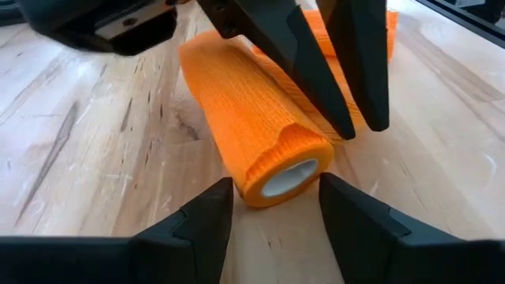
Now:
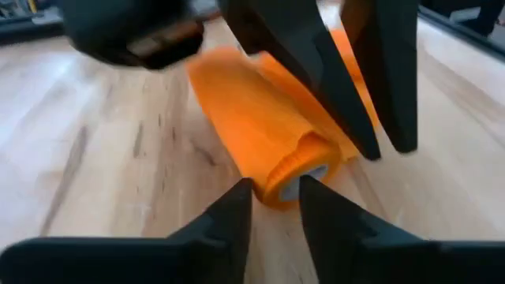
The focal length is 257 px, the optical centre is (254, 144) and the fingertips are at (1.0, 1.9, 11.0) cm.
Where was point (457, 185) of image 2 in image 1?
[434, 160]
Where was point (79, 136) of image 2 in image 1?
[70, 111]
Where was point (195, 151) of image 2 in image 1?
[180, 127]
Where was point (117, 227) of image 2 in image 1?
[99, 195]
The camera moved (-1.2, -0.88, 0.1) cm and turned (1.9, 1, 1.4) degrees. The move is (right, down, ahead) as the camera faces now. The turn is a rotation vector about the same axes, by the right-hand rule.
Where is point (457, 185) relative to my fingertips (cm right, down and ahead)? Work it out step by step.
Same point in image 1: (434, 160)
Lens distortion: small
Corrected for the turn = (434, 160) rotated by (-1.9, -1, -1.4) degrees = (428, 164)
Shift in x = 428 - 457 = -29 px
Pixels from centre = 428 - 254 = 174 px
Depth = (focal length * move right - pixels from centre * move ahead) / shift = (257 * (-1.2) - 174 * 0.1) / (-29) = (-308.4 - 17.4) / (-29) = -325.8 / (-29) = 11.2 cm
Right of the camera ≈ 9.0 cm
Down from the camera ≈ 1.8 cm
From the fingertips = (right, down, depth) - fingertips = (9.0, 1.8, 11.2) - (1.0, 1.9, 11.0) = (8.0, -0.1, 0.2) cm
Between the fingers? no
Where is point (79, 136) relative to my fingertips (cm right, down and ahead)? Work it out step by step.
Same point in image 1: (70, 111)
Lens distortion: small
Corrected for the turn = (70, 111) rotated by (-1.9, -1, -1.4) degrees = (63, 124)
Shift in x = 63 - 79 = -16 px
Pixels from centre = 63 - 254 = -191 px
Depth = (focal length * move right - pixels from centre * move ahead) / shift = (257 * (-1.2) - (-191) * 0.1) / (-16) = (-308.4 - (-19.1)) / (-16) = -289.3 / (-16) = 18.1 cm
Right of the camera ≈ -12.5 cm
Down from the camera ≈ -0.5 cm
From the fingertips = (right, down, depth) - fingertips = (-12.5, -0.5, 18.1) - (1.0, 1.9, 11.0) = (-13.5, -2.4, 7.1) cm
Between the fingers? no
